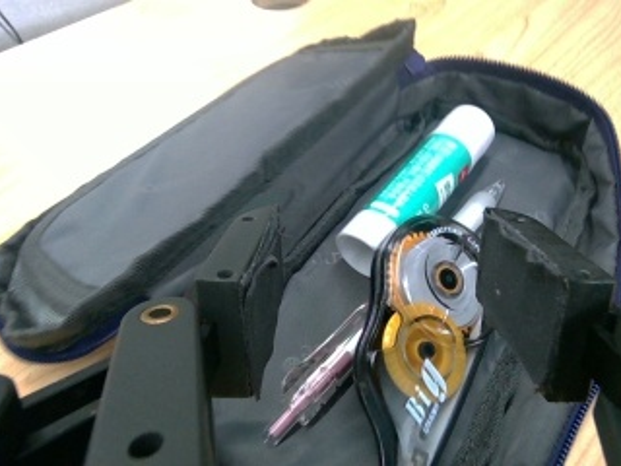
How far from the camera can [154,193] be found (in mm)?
171

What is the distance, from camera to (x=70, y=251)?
0.162 meters

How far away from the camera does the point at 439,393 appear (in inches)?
4.74

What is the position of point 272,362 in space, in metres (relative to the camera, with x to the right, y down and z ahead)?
(-0.013, 0.047, 0.154)

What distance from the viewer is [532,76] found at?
191mm

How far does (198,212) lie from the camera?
155mm

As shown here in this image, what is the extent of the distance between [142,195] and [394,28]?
5.93 inches

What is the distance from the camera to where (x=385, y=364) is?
0.412 feet

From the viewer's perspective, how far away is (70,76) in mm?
290

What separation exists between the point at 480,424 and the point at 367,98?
0.140 m

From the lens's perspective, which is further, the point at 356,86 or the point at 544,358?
the point at 356,86

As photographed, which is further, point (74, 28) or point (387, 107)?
point (74, 28)

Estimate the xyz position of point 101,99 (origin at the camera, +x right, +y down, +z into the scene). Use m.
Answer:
(-0.130, -0.083, 0.271)

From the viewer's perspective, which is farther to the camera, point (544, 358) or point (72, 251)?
point (72, 251)

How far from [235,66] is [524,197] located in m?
0.201

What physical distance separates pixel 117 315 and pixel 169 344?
0.096m

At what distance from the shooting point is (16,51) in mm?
311

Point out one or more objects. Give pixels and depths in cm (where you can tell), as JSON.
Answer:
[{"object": "clear pink pen", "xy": [317, 381]}, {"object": "correction tape roller", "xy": [424, 323], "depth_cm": 12.7}, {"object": "open pencil case", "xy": [169, 204], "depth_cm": 16.1}, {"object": "green-and-white glue stick", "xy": [433, 175], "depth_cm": 17.6}]
